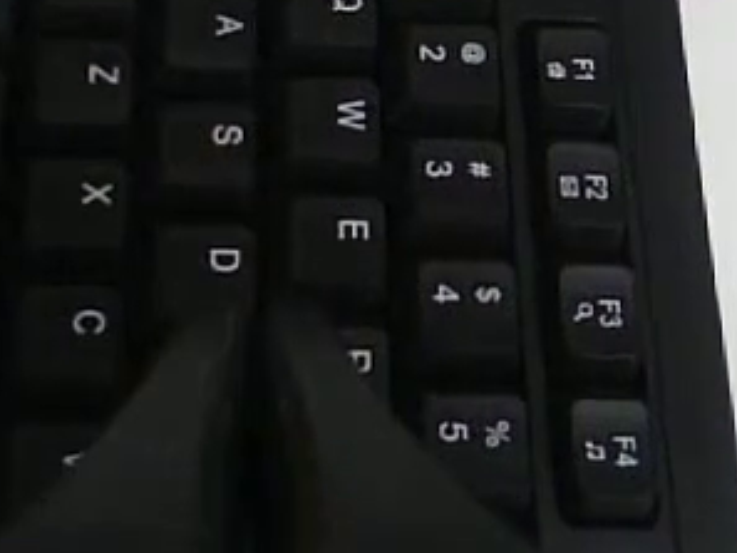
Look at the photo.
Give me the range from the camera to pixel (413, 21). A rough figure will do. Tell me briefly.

Relative to the camera, pixel (413, 21) sits at a depth of 19 cm.

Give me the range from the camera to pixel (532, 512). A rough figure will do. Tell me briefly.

Relative to the camera, pixel (532, 512) sits at a depth of 18 cm.

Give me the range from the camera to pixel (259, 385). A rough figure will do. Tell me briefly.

Relative to the camera, pixel (259, 385) sits at a depth of 10 cm.

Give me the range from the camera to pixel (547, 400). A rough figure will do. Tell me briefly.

Relative to the camera, pixel (547, 400) sits at a depth of 18 cm.

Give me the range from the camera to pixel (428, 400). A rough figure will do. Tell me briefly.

Relative to the camera, pixel (428, 400) sits at a depth of 18 cm.

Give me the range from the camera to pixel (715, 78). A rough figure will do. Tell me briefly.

Relative to the camera, pixel (715, 78) sits at a depth of 22 cm.

